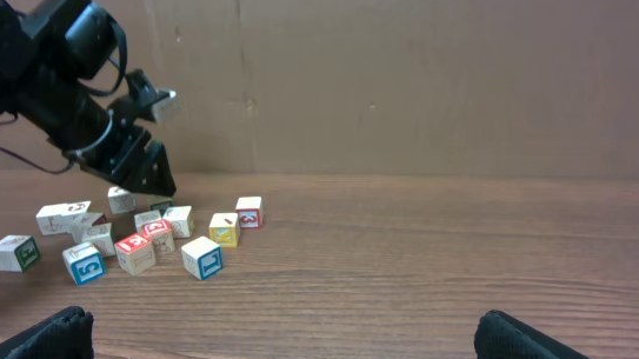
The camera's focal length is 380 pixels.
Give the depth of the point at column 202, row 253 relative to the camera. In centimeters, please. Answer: 38.3 cm.
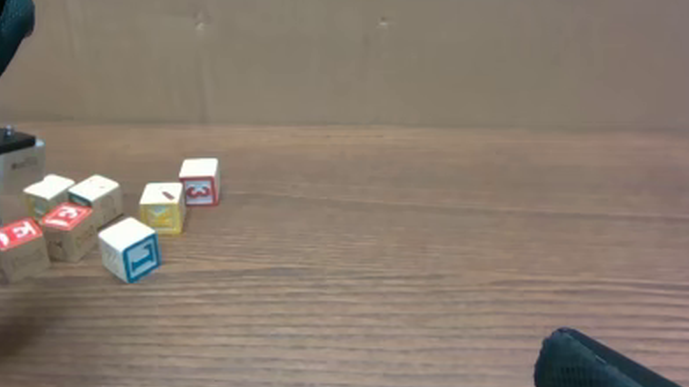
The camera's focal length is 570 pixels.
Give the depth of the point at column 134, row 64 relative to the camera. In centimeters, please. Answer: 60.2 cm.
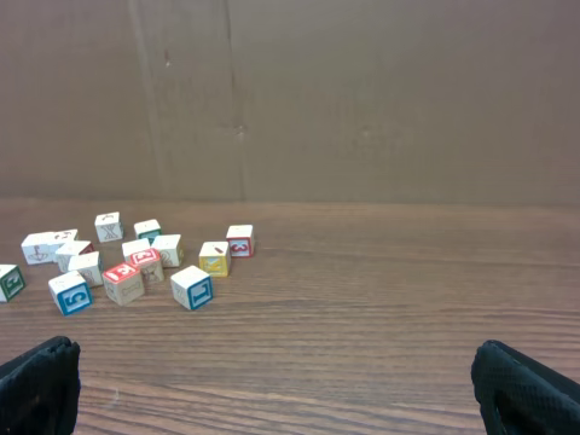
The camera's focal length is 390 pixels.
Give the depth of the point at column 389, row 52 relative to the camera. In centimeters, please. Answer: 52.1 cm.
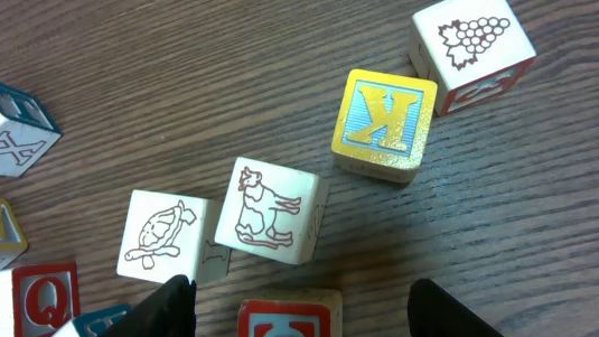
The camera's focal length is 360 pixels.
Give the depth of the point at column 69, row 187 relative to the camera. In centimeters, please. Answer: 17.4 cm.
